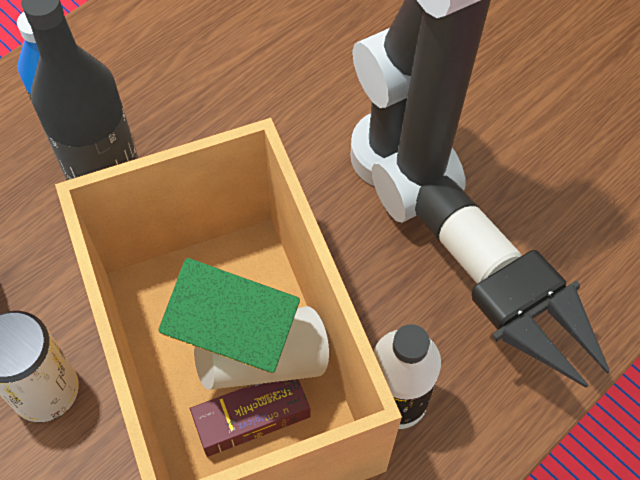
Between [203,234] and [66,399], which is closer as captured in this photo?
[66,399]

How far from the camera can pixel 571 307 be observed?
2.738ft

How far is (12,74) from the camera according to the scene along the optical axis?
3.535ft

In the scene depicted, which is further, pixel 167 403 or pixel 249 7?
pixel 249 7

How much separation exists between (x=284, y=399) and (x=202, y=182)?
218mm

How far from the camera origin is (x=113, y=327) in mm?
785

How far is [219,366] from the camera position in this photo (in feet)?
2.614

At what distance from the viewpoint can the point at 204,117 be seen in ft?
3.449

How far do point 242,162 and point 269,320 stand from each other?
0.171 metres

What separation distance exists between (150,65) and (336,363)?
1.439 ft

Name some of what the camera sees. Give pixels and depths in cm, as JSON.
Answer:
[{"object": "bottle", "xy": [409, 370], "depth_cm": 77.7}, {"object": "can", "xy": [34, 369], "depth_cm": 78.5}]

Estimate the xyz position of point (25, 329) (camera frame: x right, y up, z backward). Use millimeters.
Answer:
(-253, -77, -798)

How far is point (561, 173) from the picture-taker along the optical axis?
102.0cm

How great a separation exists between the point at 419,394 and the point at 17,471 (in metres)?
0.382

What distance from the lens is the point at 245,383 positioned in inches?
32.27

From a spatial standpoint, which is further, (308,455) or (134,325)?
(134,325)

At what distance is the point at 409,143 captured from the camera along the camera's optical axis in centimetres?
87.0

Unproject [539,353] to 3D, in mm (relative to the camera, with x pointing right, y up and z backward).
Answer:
(194, -100, -818)
